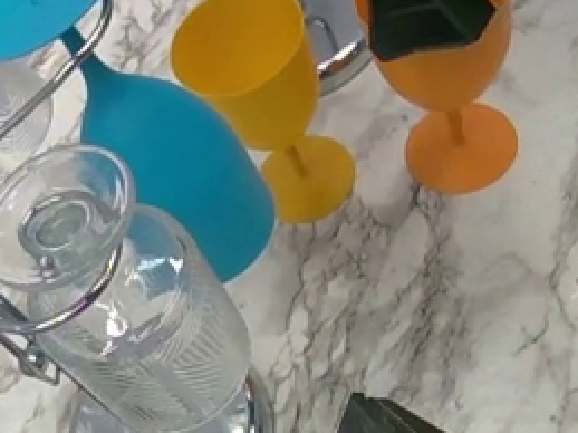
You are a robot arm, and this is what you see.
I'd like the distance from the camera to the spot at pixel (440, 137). Around 65.6 centimeters
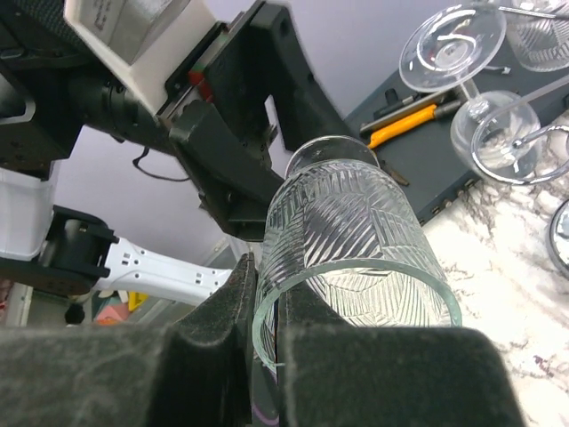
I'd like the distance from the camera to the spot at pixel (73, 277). Around 41.4 centimeters
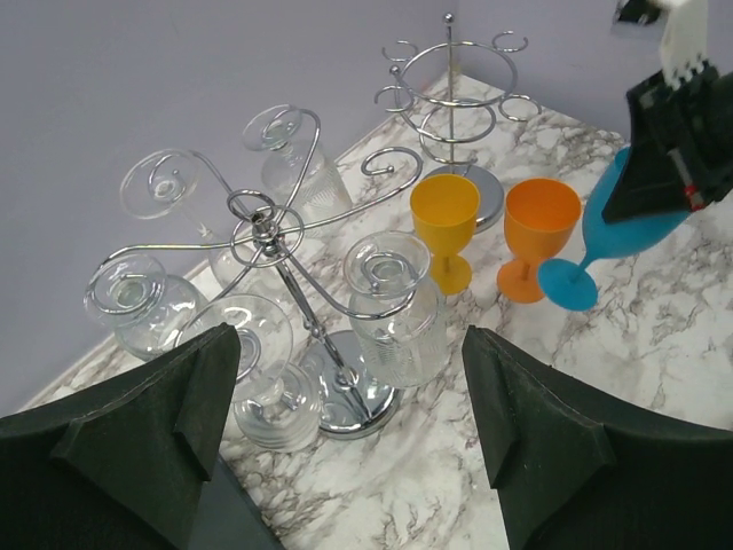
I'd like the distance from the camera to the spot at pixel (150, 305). Around 30.0 centimeters
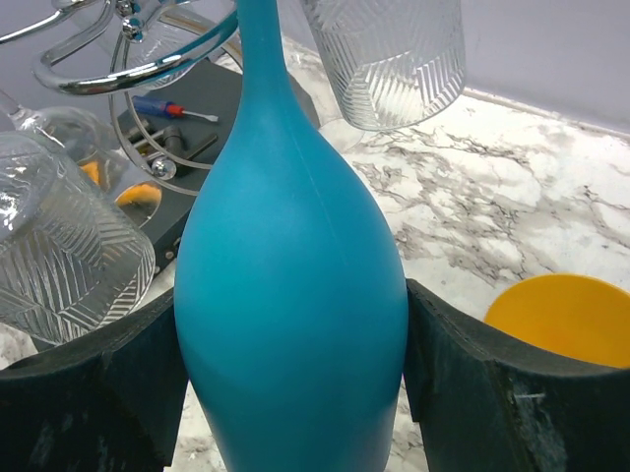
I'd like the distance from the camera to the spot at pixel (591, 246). Around 36.5 centimeters
